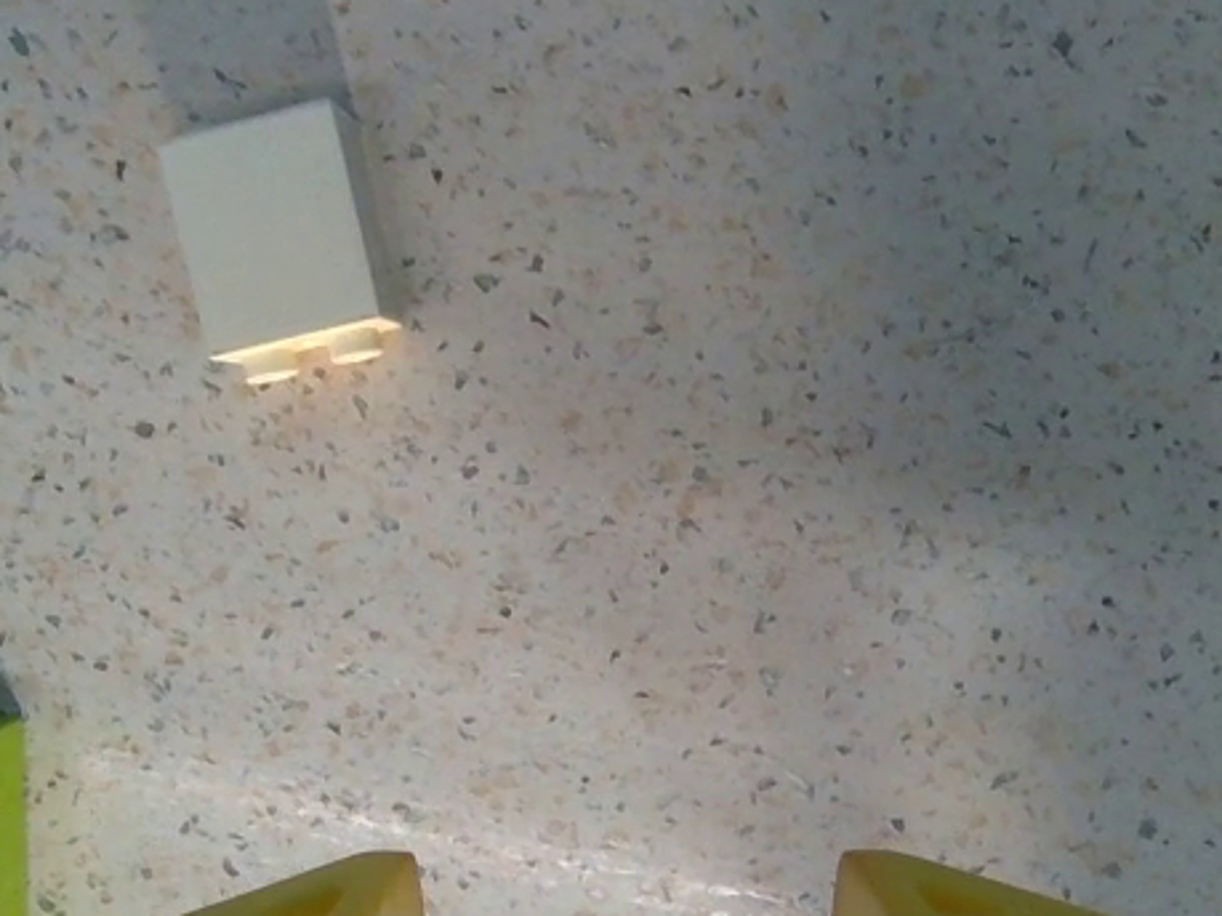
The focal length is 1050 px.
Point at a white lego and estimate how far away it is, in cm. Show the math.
Position in the image: (272, 203)
Opposite edges: (253, 119), (308, 352)
Apparent size = sqrt((308 - 253)**2 + (352 - 119)**2) = 239 px
Real size ~ 4.0 cm
Distance = focal length * real size / apparent size = 1050 * 4.0 / 239 = 17.6 cm
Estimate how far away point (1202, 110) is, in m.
0.182
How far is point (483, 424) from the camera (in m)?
0.194
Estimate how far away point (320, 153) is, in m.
0.175
